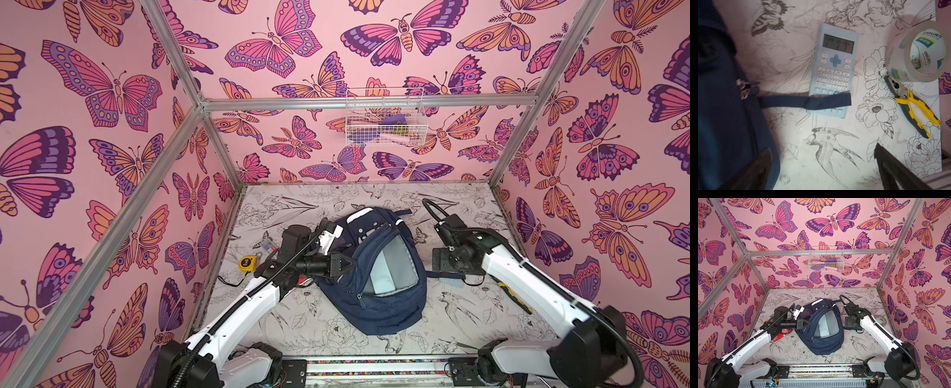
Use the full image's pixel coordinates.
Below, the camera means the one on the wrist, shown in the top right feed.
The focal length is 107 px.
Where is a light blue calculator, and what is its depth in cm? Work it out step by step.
Pixel: (833, 70)
Edge pixels: (814, 59), (854, 65)
Span in pixels = √((854 - 814)² + (65 - 59)²) = 40 px
True span ≈ 7.9 cm
Depth = focal length · true span / span in pixels = 107 · 7.9 / 40 = 21.1 cm
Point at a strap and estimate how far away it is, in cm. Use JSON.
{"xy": [805, 100], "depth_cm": 20.6}
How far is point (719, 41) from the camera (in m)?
0.132
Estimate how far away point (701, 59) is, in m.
0.112
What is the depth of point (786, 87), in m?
0.211
